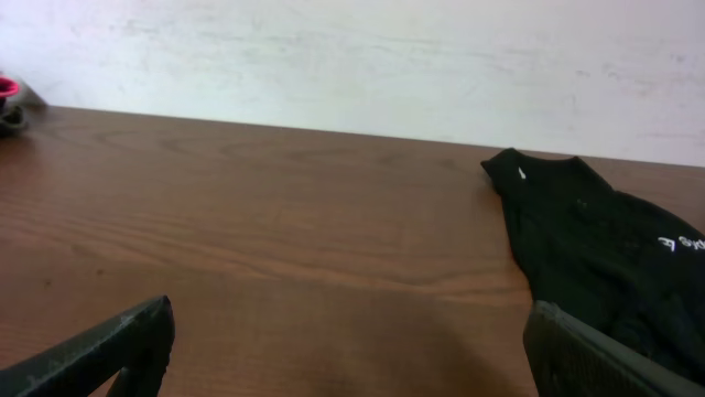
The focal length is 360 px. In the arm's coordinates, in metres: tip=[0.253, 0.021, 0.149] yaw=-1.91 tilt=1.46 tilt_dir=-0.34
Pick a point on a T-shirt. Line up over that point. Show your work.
T-shirt: pixel (608, 253)
Spot straight below the gripper: below the picture
Error right in the picture ≈ 0.253 m
Error up in the picture ≈ 0.210 m
Picture right, in the arm's axes = (cos(yaw), sin(yaw)) = (cos(-1.91), sin(-1.91)) = (-0.333, -0.943)
Picture up, in the arm's axes = (-sin(yaw), cos(yaw)) = (0.943, -0.333)
Move = error right · picture right + error up · picture up = 0.253 · (-0.333, -0.943) + 0.210 · (0.943, -0.333) = (0.114, -0.309) m
Target = tip + move = (0.253, 0.021) + (0.114, -0.309) = (0.367, -0.288) m
Length of the move = √(0.114² + (-0.309)²) = 0.329 m
Lined up already (within 0.02 m)? 0.329 ≥ 0.02, so no
